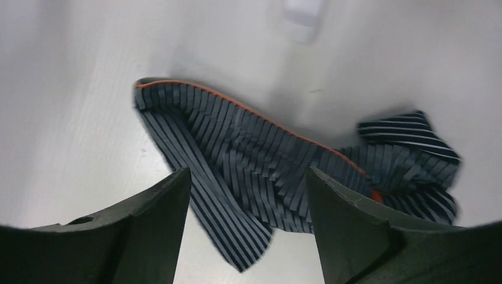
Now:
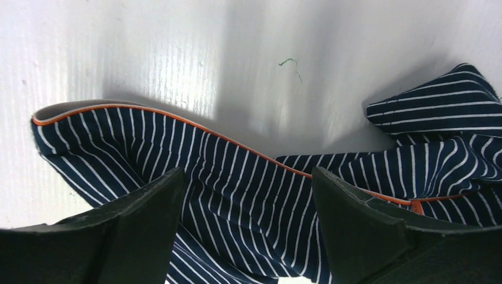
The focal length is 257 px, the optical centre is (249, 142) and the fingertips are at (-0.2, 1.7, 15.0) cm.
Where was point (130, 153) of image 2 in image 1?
[184, 116]
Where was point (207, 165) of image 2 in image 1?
[237, 130]
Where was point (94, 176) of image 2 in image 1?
[161, 128]
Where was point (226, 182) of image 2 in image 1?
[250, 142]
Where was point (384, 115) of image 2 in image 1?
[367, 129]
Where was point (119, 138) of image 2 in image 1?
[178, 105]
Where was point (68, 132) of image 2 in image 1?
[150, 96]
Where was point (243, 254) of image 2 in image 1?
[255, 199]
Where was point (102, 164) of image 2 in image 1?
[166, 121]
